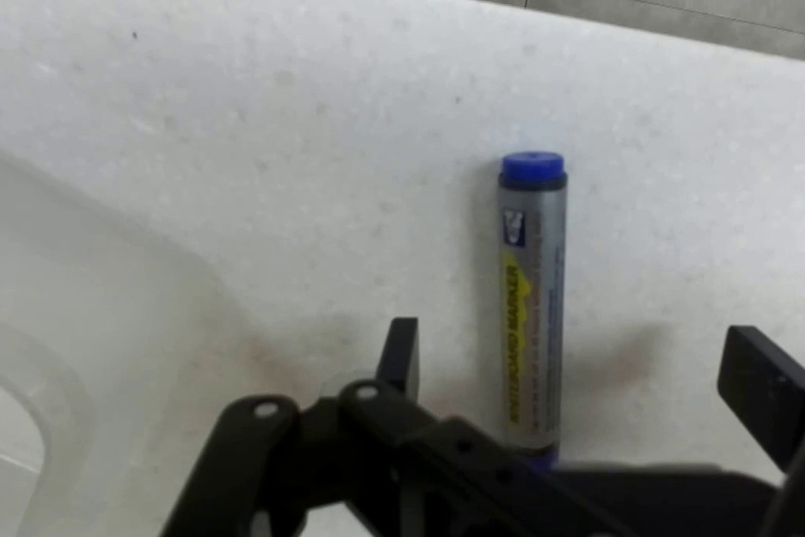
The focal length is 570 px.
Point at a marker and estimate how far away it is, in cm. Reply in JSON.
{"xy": [531, 178], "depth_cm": 14.6}
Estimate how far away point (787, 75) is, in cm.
15.2
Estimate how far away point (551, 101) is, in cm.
15.6
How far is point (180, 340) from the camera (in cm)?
18.5
